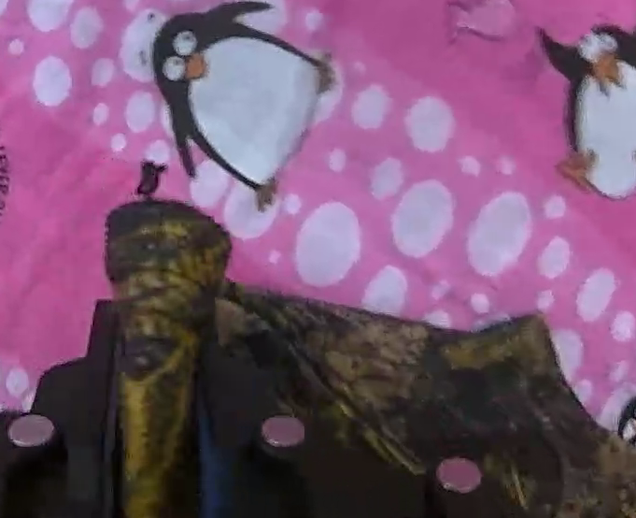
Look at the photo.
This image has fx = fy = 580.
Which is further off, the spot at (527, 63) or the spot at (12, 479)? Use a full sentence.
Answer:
Of the spot at (527, 63) and the spot at (12, 479), the more remote from the camera is the spot at (527, 63).
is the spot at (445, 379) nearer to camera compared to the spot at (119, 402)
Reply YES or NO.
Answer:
NO
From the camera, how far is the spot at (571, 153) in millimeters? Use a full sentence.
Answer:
In this image, the depth of the spot at (571, 153) is roughly 149mm.
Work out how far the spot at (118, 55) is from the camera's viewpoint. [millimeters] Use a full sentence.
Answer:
Relative to the camera, the spot at (118, 55) sits at a depth of 141mm.
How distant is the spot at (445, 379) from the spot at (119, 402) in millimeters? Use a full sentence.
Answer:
The real-world distance between the spot at (119, 402) and the spot at (445, 379) is approximately 90mm.
